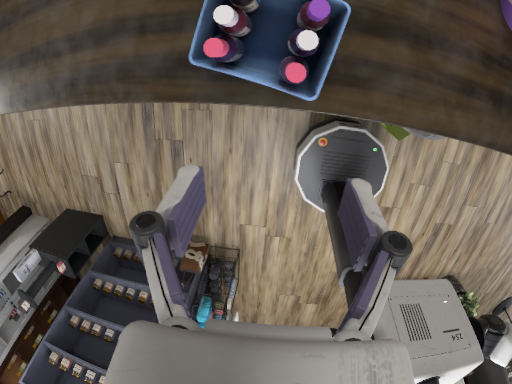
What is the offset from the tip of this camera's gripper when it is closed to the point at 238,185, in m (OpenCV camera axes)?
(-0.132, -0.049, 1.694)

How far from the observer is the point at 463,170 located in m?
1.568

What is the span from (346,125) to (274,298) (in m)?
1.826

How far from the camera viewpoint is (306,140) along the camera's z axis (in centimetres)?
142.8

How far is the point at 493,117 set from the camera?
29.7 cm

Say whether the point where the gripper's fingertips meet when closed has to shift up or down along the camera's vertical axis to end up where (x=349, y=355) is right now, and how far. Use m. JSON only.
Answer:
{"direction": "down", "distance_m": 0.033}

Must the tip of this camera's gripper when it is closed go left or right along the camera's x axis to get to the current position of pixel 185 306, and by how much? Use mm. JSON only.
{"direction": "left", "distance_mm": 33}

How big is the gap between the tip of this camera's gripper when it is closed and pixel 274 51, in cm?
24.8

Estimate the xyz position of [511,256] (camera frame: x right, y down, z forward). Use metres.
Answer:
(3.004, 0.758, 1.949)

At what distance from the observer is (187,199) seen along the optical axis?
11.6cm

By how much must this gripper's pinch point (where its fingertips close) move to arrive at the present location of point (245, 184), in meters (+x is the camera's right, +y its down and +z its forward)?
(-0.083, -0.056, 1.684)

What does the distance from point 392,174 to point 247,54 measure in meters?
1.670

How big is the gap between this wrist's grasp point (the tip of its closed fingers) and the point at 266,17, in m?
0.267

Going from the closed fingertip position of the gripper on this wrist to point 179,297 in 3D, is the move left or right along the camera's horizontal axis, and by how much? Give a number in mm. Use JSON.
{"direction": "left", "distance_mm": 33}

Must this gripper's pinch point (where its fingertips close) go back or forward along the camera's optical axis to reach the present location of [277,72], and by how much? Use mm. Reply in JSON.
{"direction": "forward", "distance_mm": 180}

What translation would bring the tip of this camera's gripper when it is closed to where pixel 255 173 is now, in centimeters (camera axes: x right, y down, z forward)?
(-1.3, -12.9, 163.4)

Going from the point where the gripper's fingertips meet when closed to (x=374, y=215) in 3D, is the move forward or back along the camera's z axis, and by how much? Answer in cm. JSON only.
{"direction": "back", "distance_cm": 2.9}

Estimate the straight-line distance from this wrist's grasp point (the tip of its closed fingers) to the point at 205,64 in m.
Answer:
0.199

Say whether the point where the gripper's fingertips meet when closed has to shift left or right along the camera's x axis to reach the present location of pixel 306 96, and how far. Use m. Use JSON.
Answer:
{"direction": "right", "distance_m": 0.046}

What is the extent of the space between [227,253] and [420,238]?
1.684 m
